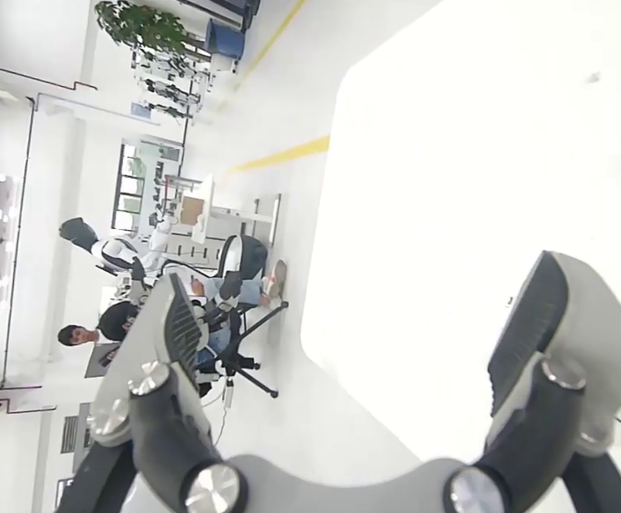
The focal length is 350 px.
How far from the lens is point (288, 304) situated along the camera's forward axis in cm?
261.9

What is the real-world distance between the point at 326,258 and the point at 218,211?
258.3 cm

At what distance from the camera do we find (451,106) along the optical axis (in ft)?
1.351

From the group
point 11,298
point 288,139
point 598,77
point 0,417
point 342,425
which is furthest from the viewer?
point 11,298

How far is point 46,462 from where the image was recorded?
5.580 m

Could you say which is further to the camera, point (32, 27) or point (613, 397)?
point (32, 27)

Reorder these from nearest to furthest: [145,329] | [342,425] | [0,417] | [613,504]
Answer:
[613,504] → [145,329] → [342,425] → [0,417]

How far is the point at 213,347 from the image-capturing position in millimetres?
2480

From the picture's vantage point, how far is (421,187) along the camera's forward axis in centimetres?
44.7

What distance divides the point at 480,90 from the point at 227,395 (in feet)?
12.975

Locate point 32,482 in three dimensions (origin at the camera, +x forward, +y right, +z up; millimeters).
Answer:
(5495, -3923, -3231)

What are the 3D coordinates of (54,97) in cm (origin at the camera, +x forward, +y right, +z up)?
(592.3, -399.3, 252.2)

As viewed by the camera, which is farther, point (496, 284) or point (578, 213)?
point (496, 284)

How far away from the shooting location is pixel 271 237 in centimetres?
312.6

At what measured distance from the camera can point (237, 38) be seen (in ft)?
15.856

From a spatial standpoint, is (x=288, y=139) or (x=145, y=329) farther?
(x=288, y=139)

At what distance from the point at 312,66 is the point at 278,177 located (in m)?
0.958

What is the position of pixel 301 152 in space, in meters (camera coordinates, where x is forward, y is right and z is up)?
(2.710, -0.049, 0.820)

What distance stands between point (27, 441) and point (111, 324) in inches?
184.16

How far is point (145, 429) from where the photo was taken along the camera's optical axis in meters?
0.076

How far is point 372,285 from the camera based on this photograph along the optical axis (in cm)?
52.9

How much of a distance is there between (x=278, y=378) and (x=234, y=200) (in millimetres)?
2504

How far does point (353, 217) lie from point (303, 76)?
105.97 inches
